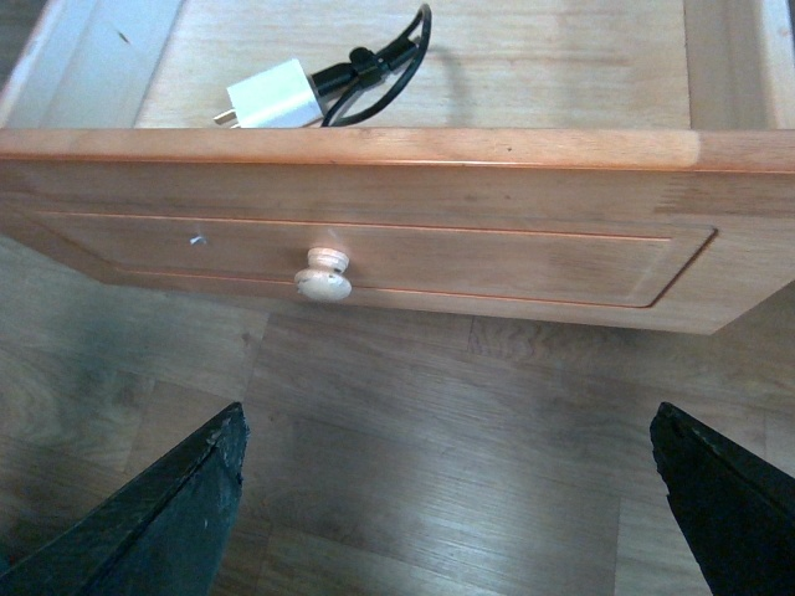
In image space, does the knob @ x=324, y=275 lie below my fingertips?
No.
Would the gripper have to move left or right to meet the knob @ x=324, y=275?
The answer is left.
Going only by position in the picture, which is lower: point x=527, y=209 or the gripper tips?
In the picture, the gripper tips appear lower than point x=527, y=209.
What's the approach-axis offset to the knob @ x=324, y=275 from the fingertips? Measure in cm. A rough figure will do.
11 centimeters forward.
